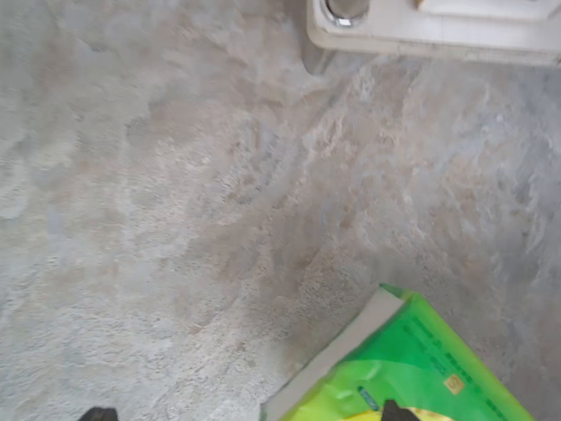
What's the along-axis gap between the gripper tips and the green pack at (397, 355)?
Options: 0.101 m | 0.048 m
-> 0.048 m
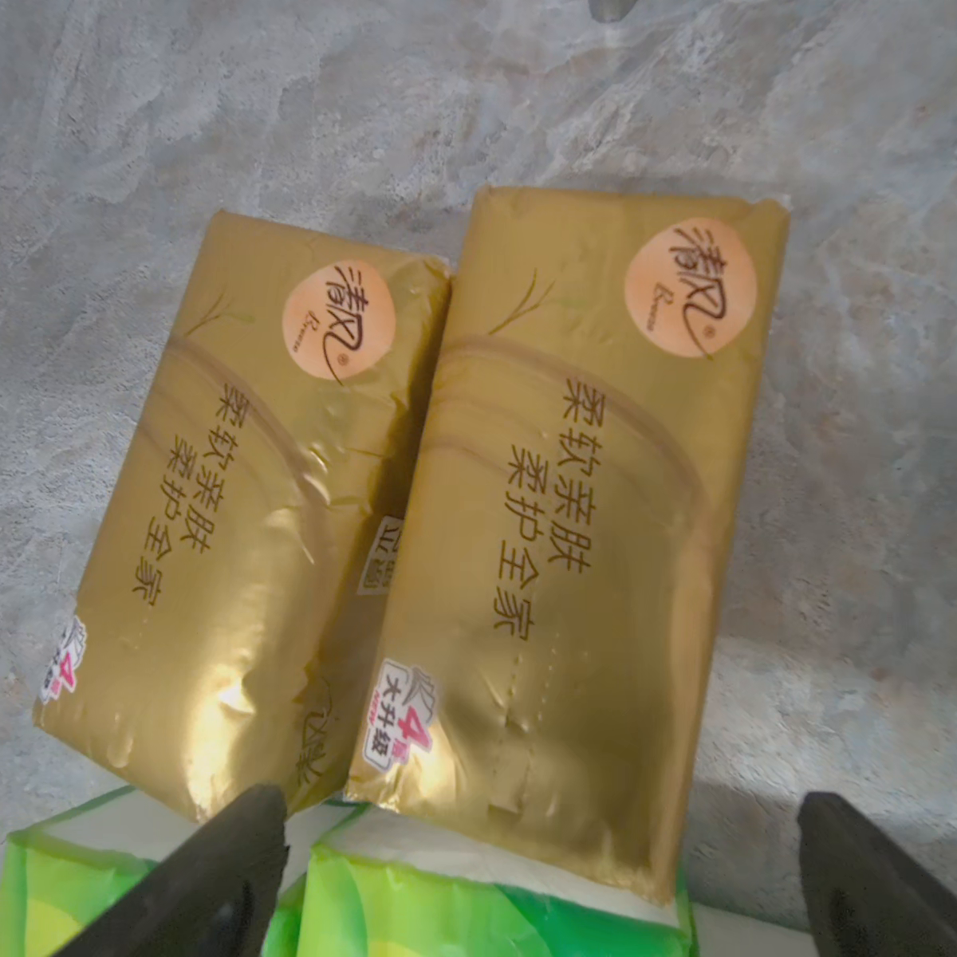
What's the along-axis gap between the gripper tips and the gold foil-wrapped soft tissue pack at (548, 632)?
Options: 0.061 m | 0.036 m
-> 0.036 m
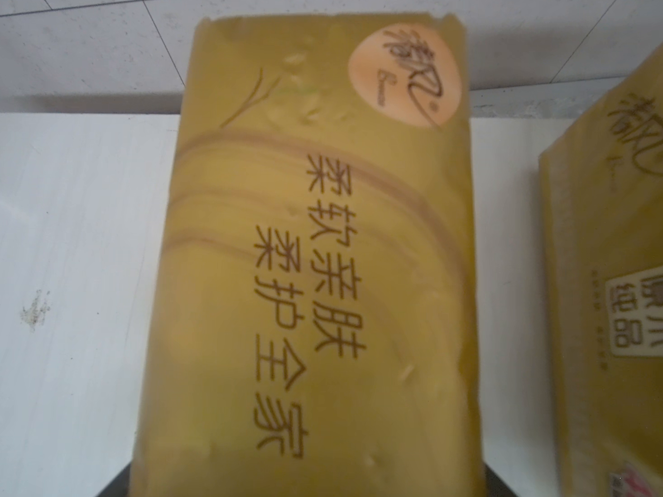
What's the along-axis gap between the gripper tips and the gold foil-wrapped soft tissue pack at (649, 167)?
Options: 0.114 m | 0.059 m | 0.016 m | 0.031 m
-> 0.031 m
